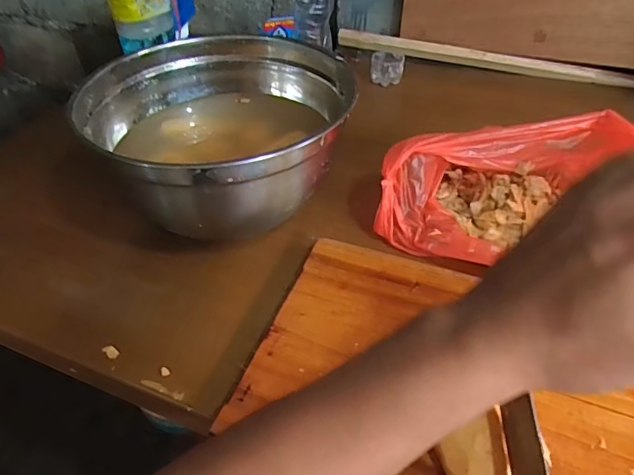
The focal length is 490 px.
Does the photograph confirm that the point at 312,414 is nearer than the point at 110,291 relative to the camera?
Yes

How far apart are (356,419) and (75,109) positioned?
1.526ft

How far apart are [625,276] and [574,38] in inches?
31.31

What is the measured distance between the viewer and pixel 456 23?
3.008 feet

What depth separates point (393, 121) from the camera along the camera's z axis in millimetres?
875

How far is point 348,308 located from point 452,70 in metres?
0.64

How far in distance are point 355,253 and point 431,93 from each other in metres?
0.50

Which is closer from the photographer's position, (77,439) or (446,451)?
(446,451)

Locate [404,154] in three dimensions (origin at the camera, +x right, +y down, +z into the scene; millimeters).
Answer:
(98, -93, 558)

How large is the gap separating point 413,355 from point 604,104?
80.8cm

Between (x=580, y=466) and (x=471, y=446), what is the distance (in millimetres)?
91

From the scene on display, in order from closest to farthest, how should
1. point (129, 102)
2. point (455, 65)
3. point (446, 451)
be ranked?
point (446, 451) → point (129, 102) → point (455, 65)

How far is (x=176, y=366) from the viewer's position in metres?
0.46

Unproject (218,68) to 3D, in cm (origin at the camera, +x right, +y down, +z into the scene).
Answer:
(-14.0, -23.8, 67.6)

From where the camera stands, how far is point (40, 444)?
1.38m

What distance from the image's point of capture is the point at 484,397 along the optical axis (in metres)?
0.24

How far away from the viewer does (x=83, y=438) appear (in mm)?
1486

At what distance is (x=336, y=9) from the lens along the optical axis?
3.282 feet

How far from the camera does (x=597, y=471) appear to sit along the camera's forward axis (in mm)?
375

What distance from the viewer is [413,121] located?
886mm

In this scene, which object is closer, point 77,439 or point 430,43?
point 430,43

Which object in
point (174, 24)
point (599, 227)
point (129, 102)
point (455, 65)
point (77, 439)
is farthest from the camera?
point (77, 439)

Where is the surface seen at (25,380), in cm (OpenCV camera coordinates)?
(-86.9, 42.6, 138.1)
